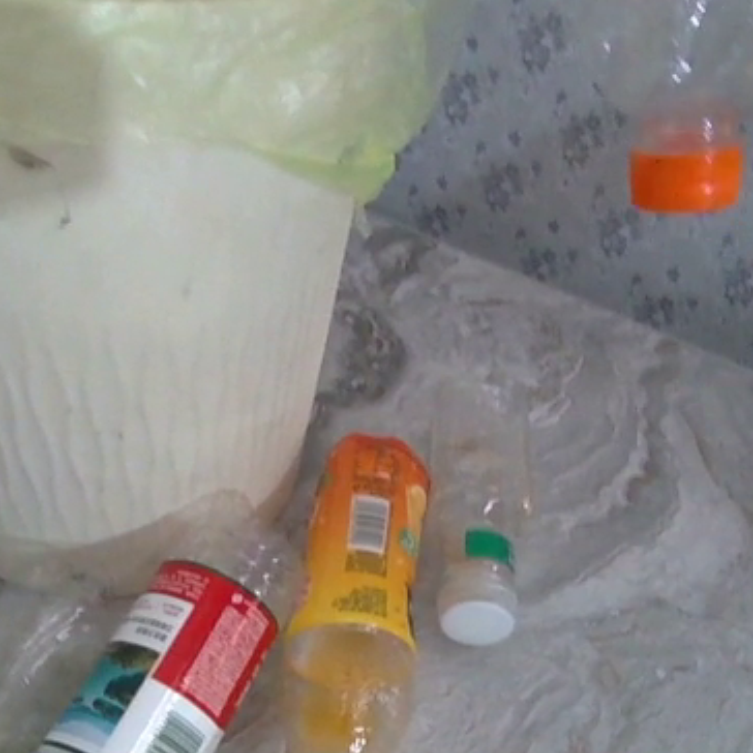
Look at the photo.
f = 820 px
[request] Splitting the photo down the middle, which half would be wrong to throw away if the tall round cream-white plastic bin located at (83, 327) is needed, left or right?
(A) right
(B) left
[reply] B
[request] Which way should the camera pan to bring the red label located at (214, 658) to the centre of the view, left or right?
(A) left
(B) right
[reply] A
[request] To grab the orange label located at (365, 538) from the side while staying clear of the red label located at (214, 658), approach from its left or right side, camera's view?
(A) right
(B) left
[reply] A
